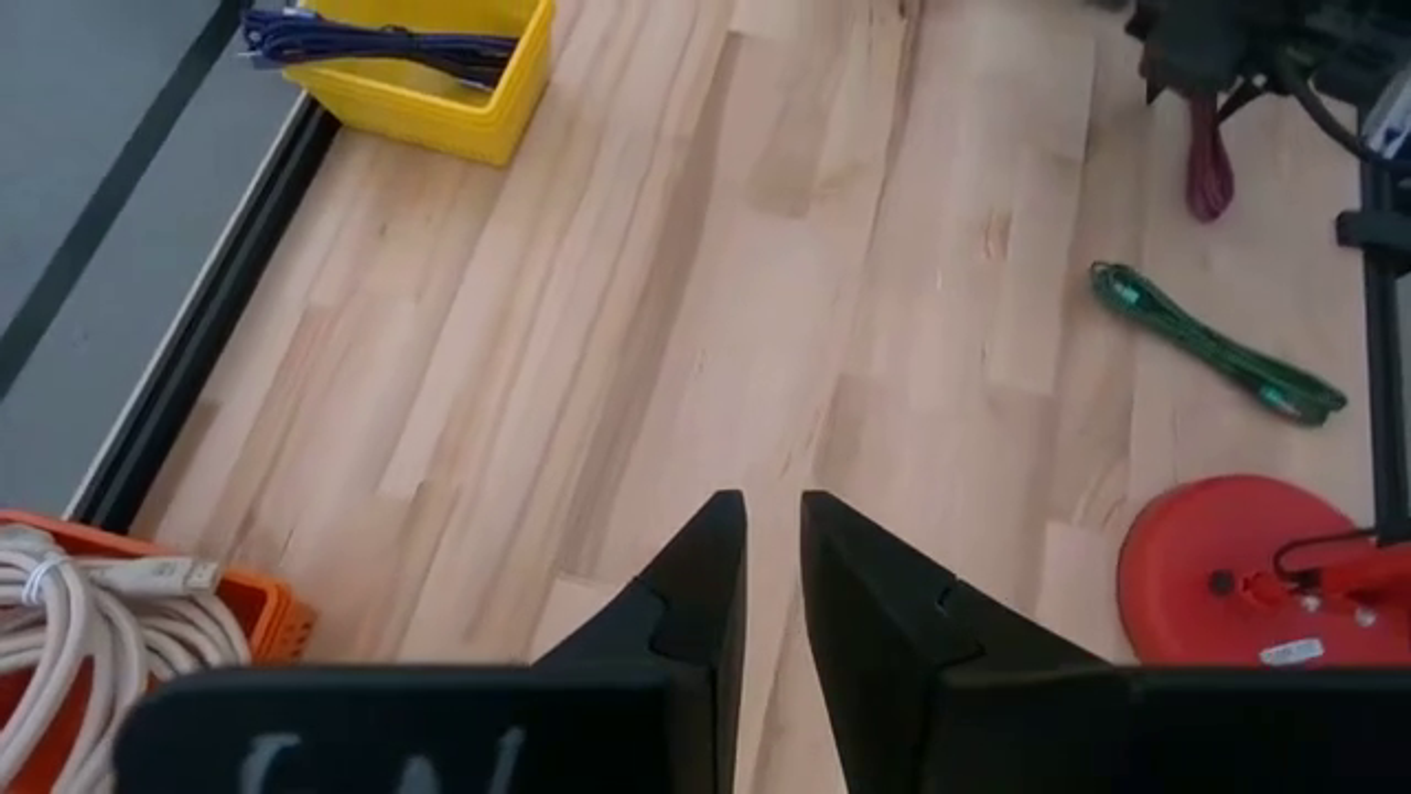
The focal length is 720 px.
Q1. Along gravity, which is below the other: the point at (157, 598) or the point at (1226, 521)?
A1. point at (1226, 521)

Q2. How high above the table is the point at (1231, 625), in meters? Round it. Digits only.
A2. 0.03

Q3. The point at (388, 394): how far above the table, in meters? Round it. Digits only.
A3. 0.00

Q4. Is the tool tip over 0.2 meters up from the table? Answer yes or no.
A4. yes

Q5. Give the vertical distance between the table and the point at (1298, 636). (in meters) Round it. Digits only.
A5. 0.03

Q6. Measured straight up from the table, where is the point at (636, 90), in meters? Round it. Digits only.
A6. 0.00

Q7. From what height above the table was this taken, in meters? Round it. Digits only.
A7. 0.42

